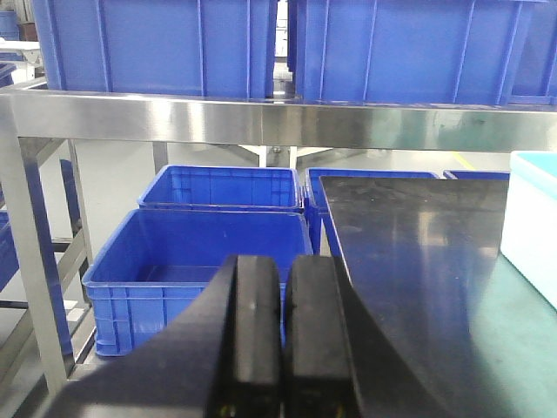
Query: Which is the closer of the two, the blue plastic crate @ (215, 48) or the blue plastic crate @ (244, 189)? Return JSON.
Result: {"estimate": "blue plastic crate @ (215, 48)"}
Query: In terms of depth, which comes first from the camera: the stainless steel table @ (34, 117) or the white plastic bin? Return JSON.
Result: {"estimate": "white plastic bin"}
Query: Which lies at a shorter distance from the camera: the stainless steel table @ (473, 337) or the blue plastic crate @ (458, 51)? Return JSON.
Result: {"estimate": "stainless steel table"}
